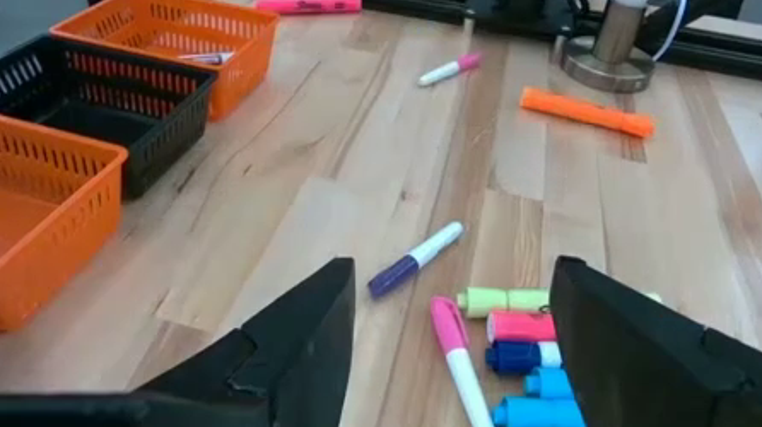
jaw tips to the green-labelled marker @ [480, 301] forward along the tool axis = 19.0 centimetres
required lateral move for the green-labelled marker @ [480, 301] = Right
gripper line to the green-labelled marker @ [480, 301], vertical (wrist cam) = 11.9 centimetres down
